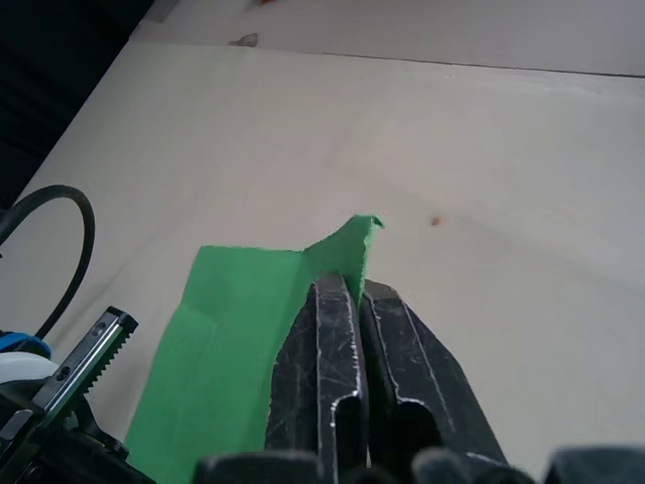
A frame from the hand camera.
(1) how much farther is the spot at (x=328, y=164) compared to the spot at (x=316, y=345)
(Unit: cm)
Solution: 11.4 cm.
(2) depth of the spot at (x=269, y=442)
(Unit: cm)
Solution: 5.6 cm.
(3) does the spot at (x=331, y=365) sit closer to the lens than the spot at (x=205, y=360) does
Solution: Yes.
